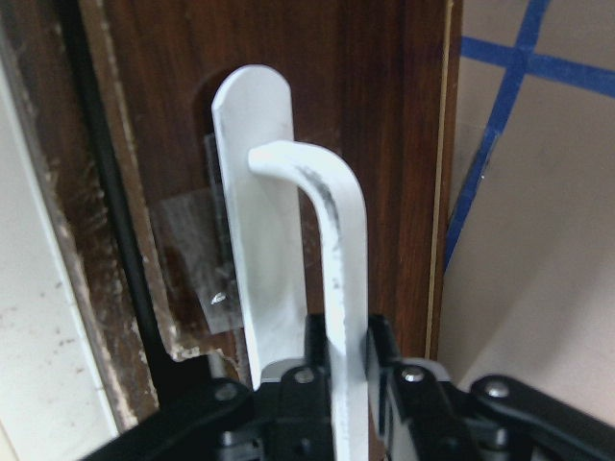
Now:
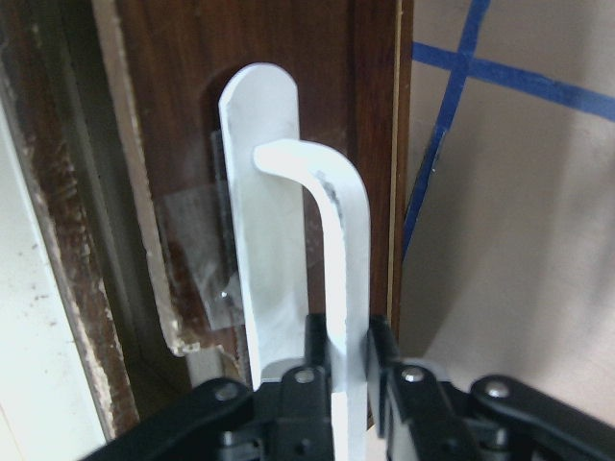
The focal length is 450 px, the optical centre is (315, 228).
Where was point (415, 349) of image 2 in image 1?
[456, 366]
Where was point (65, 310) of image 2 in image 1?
[94, 355]
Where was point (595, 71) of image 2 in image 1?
out of view
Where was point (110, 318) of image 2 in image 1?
[144, 361]
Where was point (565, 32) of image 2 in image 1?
out of view
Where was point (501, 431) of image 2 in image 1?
on the gripper
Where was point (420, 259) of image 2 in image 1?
[464, 272]
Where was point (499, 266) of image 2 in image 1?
[557, 282]
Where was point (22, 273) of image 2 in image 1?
[45, 316]
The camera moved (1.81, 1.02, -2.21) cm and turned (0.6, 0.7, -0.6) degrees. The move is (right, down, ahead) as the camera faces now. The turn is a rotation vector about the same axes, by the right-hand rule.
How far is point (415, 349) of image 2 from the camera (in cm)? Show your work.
Same point in image 1: (456, 366)
Lens distortion: small
Corrected for the turn = (456, 366) rotated by (-0.6, -0.7, 0.6) degrees = (449, 372)
Parallax in x = 449 - 415 = 34 px
Pixels from centre = 449 - 315 = 134 px
Depth = (focal length * move right - pixels from centre * move ahead) / parallax = (450 * 1.81 - 134 * (-2.21)) / 34 = (814.5 - (-296.14)) / 34 = 1110.64 / 34 = 32.7 cm
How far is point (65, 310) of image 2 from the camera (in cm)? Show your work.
Same point in image 1: (94, 355)
Lens distortion: small
Corrected for the turn = (94, 355) rotated by (-0.6, -0.7, 0.6) degrees = (85, 359)
Parallax in y = 359 - 310 = 49 px
Pixels from centre = 359 - 228 = 131 px
Depth = (focal length * move down - pixels from centre * move ahead) / parallax = (450 * 1.02 - 131 * (-2.21)) / 49 = (459 - (-289.51)) / 49 = 748.51 / 49 = 15.3 cm
